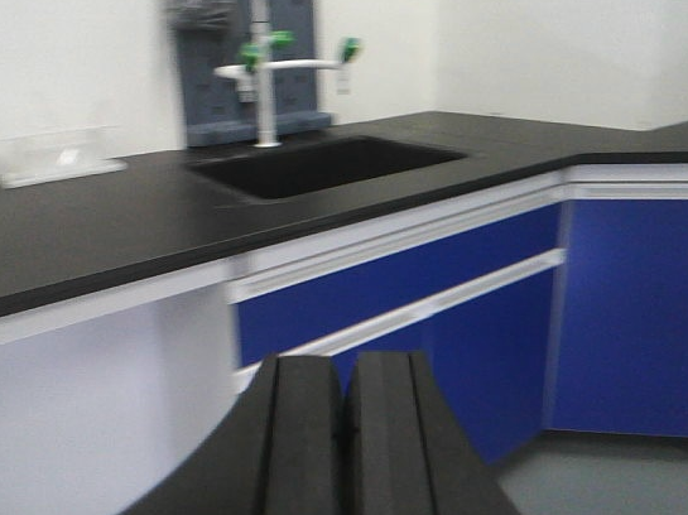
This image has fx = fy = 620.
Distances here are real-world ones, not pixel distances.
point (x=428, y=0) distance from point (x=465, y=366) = 1.11 metres
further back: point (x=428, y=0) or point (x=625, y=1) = point (x=428, y=0)
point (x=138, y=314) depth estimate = 1.18 metres
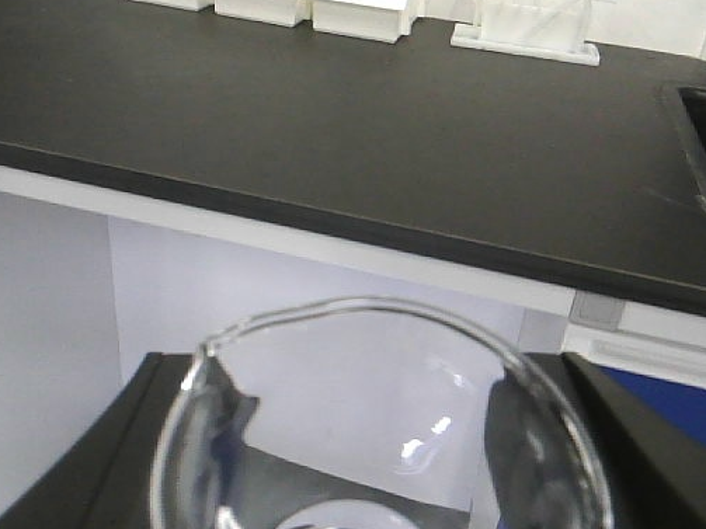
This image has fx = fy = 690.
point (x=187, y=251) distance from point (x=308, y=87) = 0.41 metres
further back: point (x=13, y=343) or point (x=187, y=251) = point (x=187, y=251)
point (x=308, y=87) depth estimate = 0.81 metres
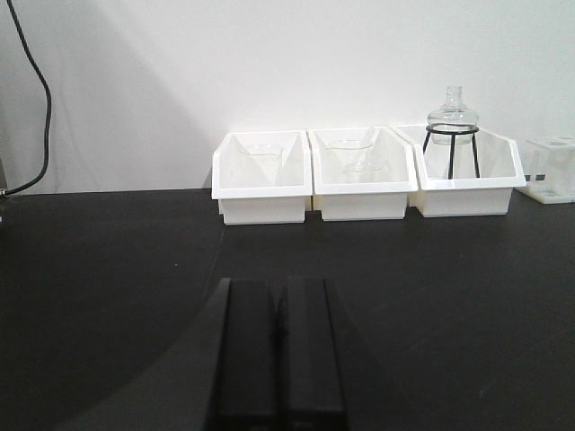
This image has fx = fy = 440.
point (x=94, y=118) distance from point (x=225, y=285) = 0.83 metres
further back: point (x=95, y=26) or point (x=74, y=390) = point (x=95, y=26)
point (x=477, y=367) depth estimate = 0.38 metres
